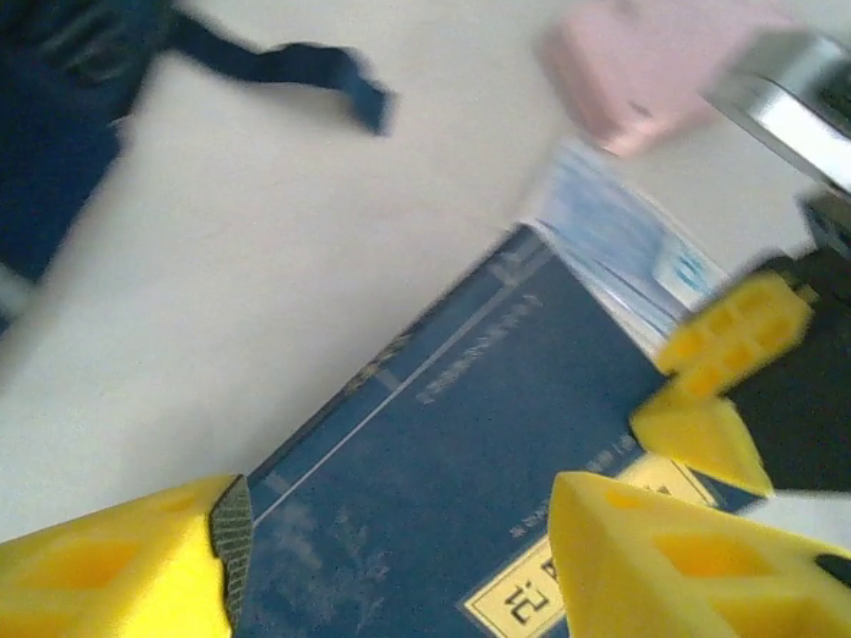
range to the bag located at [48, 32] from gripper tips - 8.2 in.
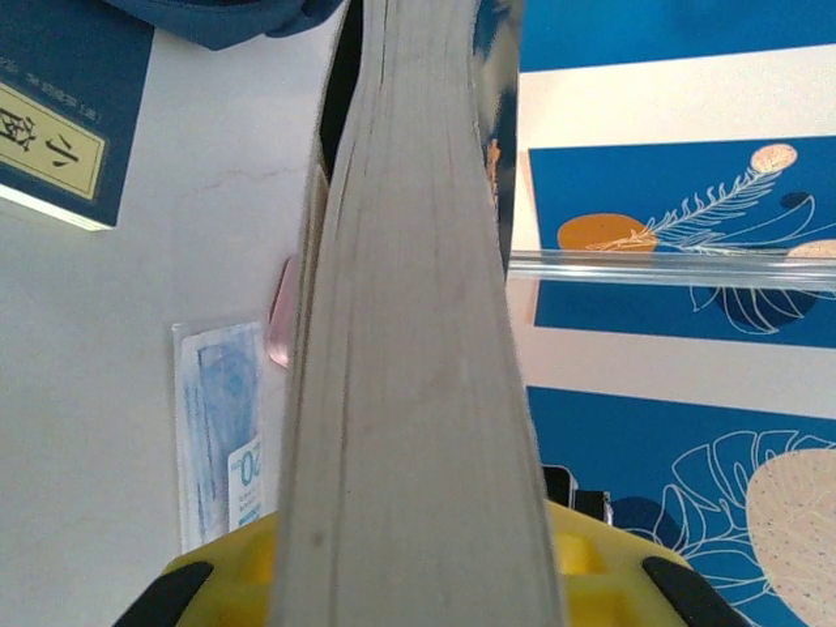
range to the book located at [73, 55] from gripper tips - 9.9 in.
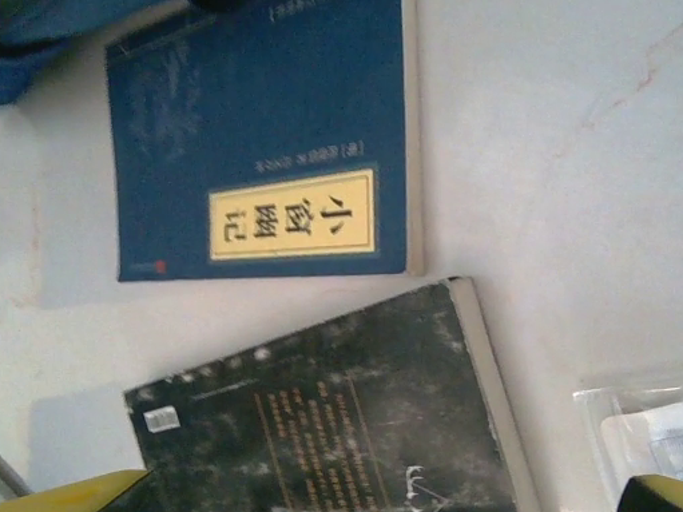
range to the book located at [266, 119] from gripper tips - 7.0 in.
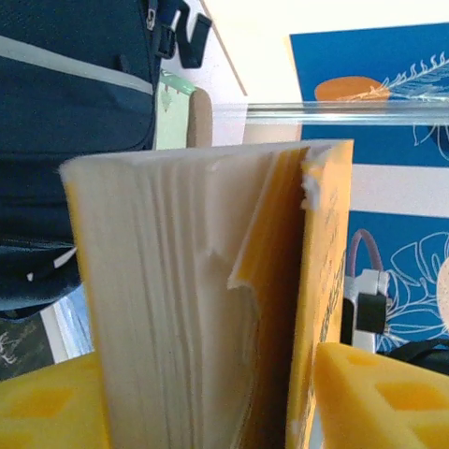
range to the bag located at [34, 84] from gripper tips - 7.7 in.
